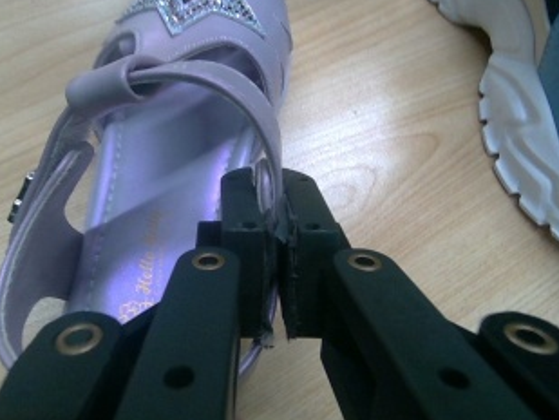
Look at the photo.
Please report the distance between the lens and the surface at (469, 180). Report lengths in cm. 17.8 centimeters.
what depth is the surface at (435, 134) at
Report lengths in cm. 18.4 centimeters.
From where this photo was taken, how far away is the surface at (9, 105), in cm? 14.9 centimeters.
